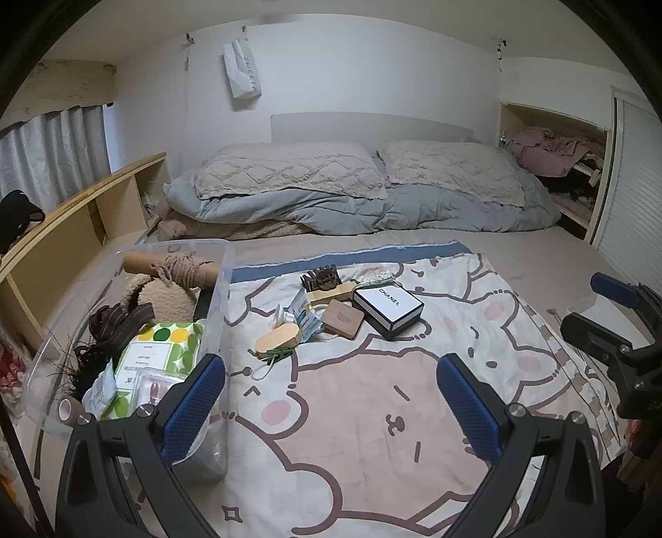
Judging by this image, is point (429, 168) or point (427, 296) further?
point (429, 168)

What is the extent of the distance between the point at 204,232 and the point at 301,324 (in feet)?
1.84

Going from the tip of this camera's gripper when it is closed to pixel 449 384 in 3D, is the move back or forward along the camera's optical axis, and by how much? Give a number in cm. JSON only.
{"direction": "back", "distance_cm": 3.7}

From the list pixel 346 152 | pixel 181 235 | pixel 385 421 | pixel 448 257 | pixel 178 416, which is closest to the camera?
pixel 178 416

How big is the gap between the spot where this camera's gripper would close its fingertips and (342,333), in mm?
351

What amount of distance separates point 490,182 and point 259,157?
3.140ft

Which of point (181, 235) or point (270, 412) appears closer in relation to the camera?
point (270, 412)

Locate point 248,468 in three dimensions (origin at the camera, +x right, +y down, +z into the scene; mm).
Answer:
(-110, 254, 271)

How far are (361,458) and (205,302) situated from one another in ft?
1.06

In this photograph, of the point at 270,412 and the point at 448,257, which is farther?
the point at 448,257

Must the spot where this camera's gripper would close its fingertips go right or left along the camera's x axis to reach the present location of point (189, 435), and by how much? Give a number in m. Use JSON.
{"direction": "left", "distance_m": 0.050}

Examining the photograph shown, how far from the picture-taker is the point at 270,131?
1033mm

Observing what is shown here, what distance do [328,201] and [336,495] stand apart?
2.607ft

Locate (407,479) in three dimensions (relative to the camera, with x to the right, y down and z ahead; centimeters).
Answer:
(10.3, 25.5, 24.8)

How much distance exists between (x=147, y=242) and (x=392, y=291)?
2.999 feet

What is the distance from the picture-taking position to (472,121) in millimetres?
1102

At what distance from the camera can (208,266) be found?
394 millimetres

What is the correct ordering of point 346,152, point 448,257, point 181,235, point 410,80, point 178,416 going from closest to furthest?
point 178,416 → point 448,257 → point 181,235 → point 346,152 → point 410,80

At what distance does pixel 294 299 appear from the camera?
52.1 centimetres

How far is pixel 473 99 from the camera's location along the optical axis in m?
1.02

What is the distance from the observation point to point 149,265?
0.36 metres

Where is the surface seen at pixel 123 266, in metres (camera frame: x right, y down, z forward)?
(-0.370, -0.033, 0.349)

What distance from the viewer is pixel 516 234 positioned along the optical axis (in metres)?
0.84

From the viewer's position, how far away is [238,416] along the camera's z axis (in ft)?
1.12

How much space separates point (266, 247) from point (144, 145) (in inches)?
37.26

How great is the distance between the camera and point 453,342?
0.44m

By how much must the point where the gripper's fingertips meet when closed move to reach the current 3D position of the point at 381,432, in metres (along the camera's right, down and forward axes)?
(0.076, 0.177, 0.185)
